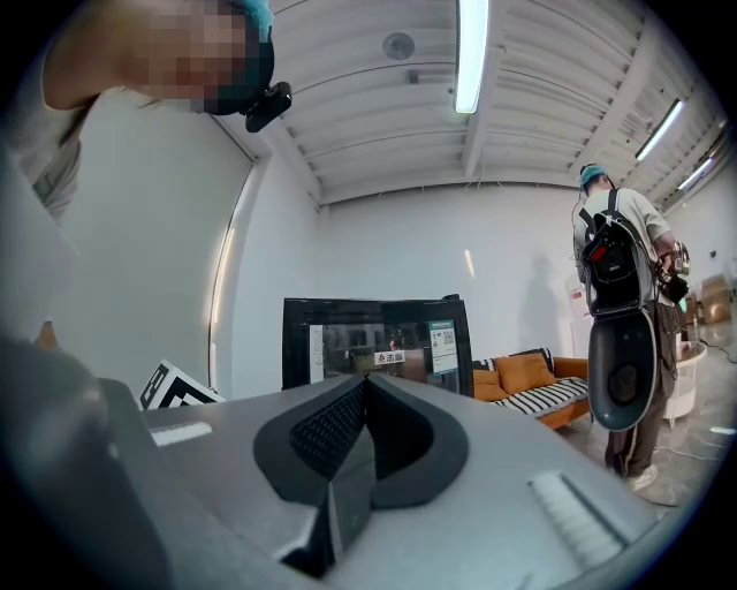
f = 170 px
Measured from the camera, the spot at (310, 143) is 1.514 m away.
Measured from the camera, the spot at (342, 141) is 1.528 m away.
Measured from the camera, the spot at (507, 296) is 1.506 m away.
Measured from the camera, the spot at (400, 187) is 1.975 m away.
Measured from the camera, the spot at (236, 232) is 1.087 m away.
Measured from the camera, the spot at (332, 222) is 2.208 m away.
